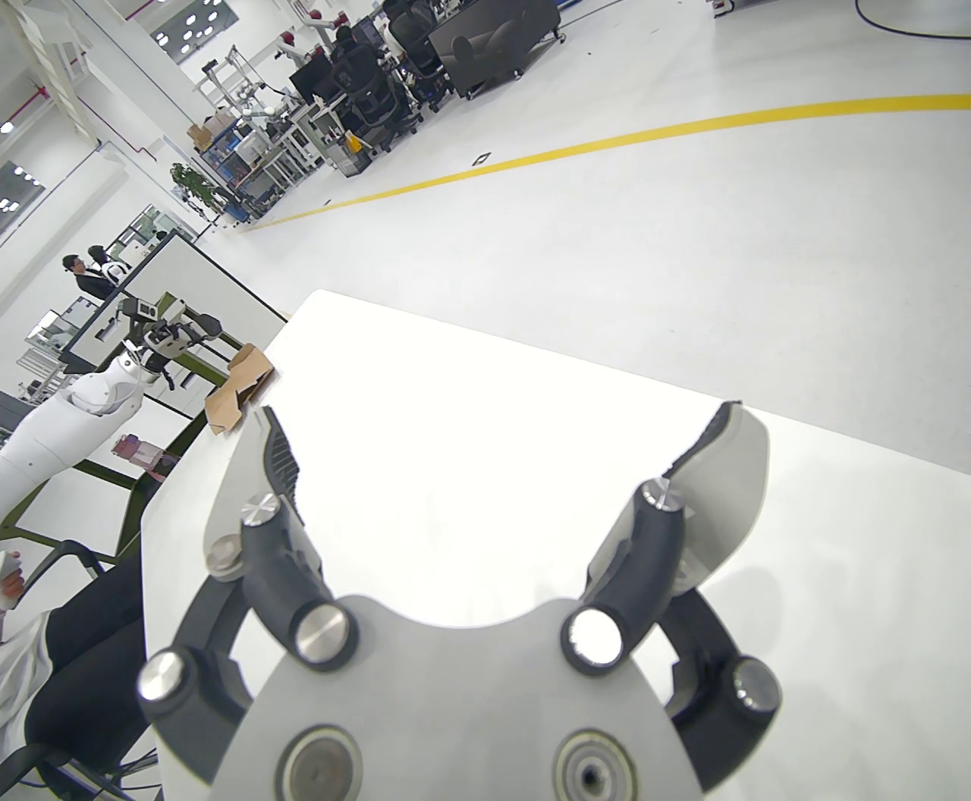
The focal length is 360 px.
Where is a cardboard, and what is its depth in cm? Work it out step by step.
Location: (251, 368)
Edge pixels: (211, 428), (261, 351)
Apparent size = sqrt((261 - 211)^2 + (428 - 351)^2) = 92 px
Real size ≈ 16.8 cm
Distance from the camera = focal length * real size / apparent size = 360 * 16.8 / 92 = 65.7 cm
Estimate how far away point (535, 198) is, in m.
1.76
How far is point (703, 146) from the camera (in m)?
1.35
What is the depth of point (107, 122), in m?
4.75
